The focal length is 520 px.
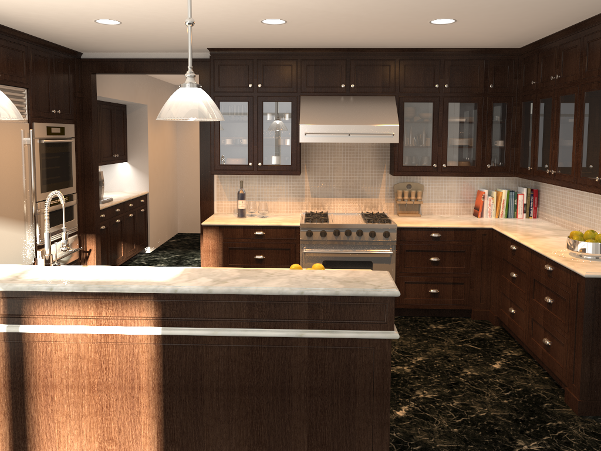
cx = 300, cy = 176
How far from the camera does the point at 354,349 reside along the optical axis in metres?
2.24

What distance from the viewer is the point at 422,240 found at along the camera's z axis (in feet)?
16.1

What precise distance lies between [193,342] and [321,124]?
2944 millimetres

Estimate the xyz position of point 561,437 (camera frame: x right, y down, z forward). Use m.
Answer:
(1.52, 1.51, 3.01)

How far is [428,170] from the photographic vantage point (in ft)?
16.9

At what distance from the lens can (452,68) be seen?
16.6ft

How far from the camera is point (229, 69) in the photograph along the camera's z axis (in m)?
5.14

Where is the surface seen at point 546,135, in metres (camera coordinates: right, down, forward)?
(2.12, -0.35, 4.46)

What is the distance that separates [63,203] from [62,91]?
8.74 ft

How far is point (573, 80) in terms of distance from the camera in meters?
3.99

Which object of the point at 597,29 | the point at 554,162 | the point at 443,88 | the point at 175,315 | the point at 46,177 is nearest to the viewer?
the point at 175,315

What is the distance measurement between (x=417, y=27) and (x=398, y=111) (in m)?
1.15

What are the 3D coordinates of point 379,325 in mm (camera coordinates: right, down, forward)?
(337, 637, 2214)

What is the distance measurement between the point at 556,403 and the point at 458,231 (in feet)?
5.88

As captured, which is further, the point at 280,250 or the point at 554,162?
the point at 280,250

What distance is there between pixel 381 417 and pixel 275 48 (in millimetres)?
3702

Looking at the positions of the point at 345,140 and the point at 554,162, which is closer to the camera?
the point at 554,162

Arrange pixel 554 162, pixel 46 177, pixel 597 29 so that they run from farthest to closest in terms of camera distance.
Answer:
pixel 46 177 > pixel 554 162 > pixel 597 29

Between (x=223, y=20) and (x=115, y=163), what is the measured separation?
12.8ft

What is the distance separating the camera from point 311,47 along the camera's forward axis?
5064 millimetres

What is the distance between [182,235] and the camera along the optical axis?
29.5 feet

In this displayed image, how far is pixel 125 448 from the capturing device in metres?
2.30

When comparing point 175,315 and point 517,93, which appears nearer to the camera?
point 175,315
